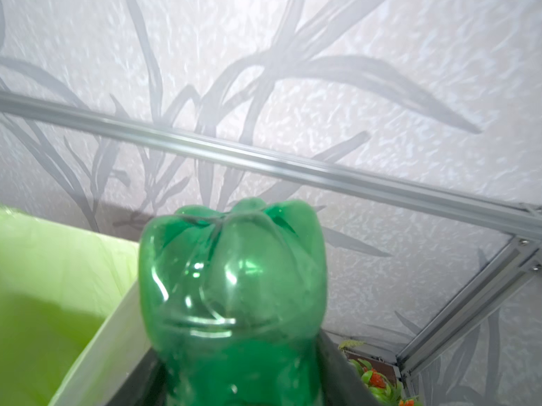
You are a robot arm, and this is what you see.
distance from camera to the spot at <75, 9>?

Estimated at 0.318 meters.

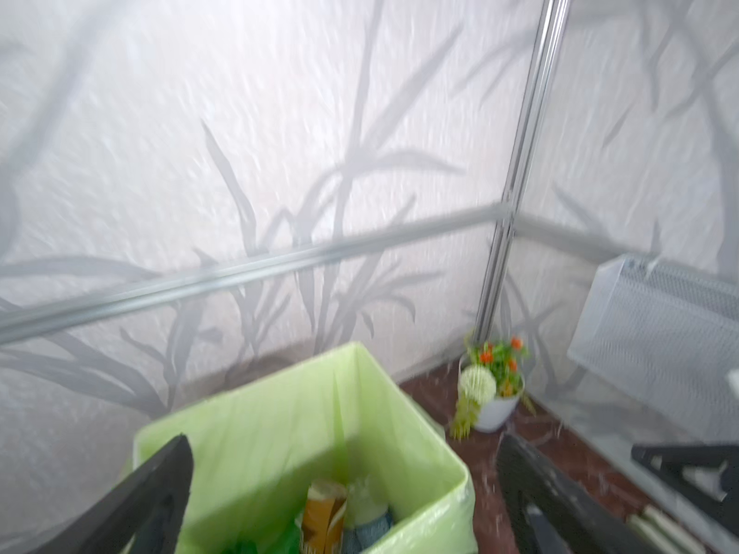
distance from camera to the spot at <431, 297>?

Estimated at 0.807 meters.

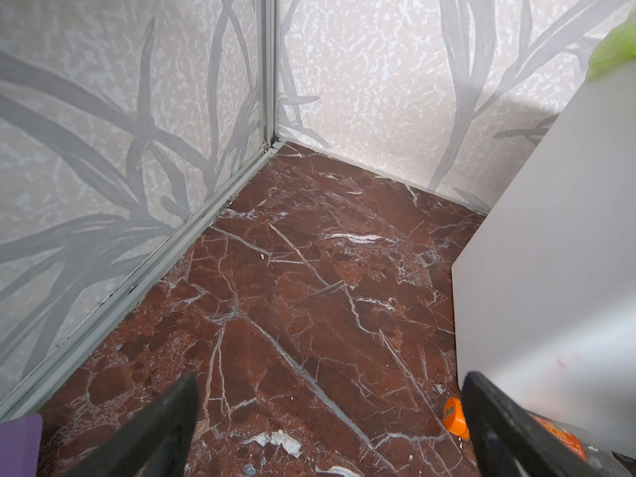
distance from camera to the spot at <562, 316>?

Estimated at 0.195 meters.

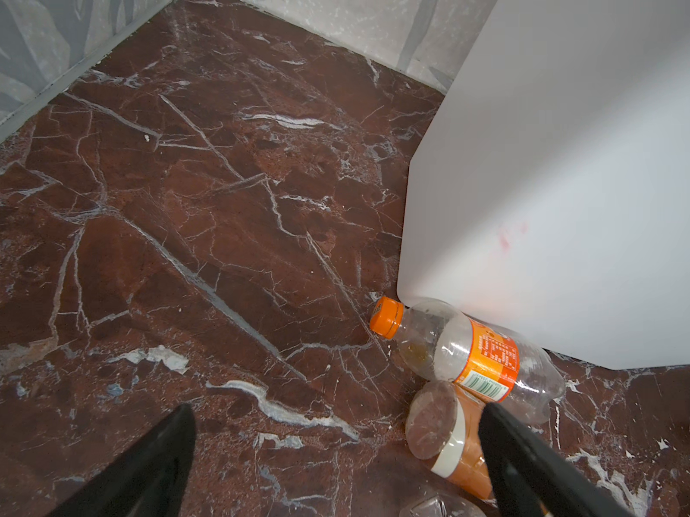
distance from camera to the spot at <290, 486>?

Estimated at 0.210 meters.

